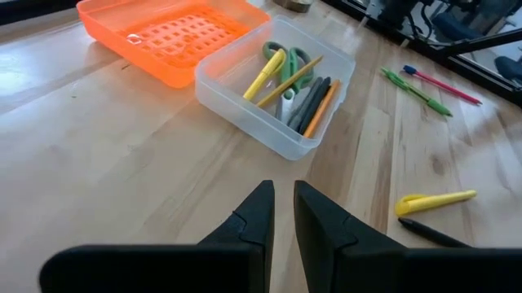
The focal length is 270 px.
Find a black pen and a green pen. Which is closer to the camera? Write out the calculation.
Black pen: pixel (412, 225), depth ≈ 24.8 cm
Green pen: pixel (397, 80), depth ≈ 46.3 cm
Depths: 24.8 < 46.3
Closer to the camera: black pen
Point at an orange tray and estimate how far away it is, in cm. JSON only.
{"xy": [164, 33], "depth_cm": 31.7}
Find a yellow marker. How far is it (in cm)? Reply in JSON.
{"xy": [416, 203], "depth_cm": 26.3}
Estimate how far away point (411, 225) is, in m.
0.248
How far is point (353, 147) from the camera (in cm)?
30.4
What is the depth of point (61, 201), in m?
0.166
